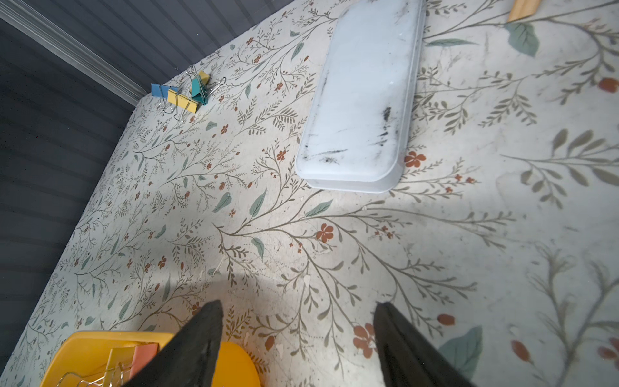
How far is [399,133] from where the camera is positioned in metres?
0.154

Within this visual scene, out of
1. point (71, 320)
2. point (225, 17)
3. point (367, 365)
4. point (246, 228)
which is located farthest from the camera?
point (225, 17)

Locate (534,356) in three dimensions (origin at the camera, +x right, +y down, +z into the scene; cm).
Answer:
(11.4, 7.5, 10.5)

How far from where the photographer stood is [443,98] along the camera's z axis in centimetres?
17.6

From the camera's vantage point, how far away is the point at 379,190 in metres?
0.164

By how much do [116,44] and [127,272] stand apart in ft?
1.878

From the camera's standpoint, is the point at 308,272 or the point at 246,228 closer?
the point at 308,272

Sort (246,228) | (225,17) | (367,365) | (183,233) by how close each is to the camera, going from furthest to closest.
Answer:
(225,17)
(183,233)
(246,228)
(367,365)

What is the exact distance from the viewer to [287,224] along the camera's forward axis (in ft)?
0.694

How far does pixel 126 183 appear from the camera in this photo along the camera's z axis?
480 mm

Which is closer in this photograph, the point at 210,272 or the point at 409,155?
the point at 409,155

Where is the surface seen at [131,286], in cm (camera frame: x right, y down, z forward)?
(-24.7, 13.2, 31.8)

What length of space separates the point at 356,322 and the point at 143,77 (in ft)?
2.714

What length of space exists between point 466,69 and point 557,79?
0.053m

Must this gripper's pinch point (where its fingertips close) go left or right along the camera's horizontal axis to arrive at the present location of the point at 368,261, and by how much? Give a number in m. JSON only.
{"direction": "right", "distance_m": 0.050}

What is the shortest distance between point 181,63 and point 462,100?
0.669 meters

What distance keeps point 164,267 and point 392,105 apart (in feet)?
1.061

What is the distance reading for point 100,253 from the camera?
0.417 metres

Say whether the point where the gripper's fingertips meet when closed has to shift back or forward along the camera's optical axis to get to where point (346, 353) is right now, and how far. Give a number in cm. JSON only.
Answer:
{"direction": "forward", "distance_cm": 5.1}

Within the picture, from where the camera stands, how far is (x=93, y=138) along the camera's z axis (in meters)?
0.623

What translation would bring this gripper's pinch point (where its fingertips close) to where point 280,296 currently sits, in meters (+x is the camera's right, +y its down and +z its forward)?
(-0.017, 0.035, 0.092)

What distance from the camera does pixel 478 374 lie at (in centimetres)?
11.2

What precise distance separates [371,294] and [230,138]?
0.884ft

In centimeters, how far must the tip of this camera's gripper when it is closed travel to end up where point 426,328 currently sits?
8.7

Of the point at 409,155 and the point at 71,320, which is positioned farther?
the point at 71,320

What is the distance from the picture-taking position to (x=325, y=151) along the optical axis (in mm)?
181

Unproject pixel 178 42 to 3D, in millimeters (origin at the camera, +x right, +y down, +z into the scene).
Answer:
(-301, -340, 536)
